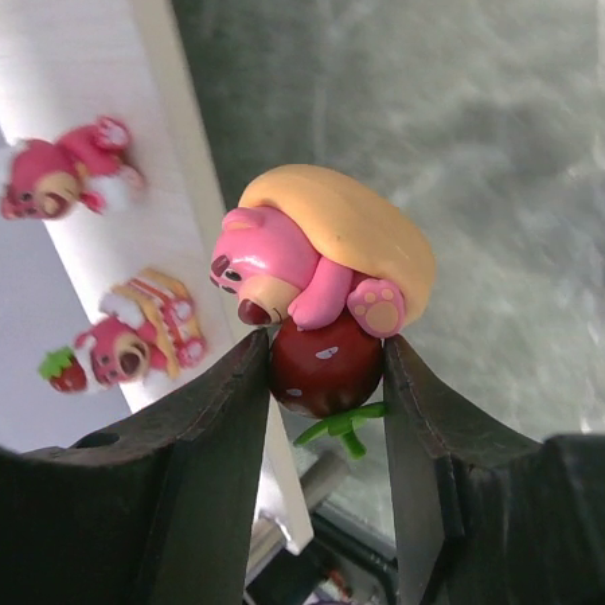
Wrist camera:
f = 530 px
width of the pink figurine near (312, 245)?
59 millimeters.

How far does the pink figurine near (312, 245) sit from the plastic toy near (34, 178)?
146 millimeters.

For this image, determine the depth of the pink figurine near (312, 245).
136 millimeters.

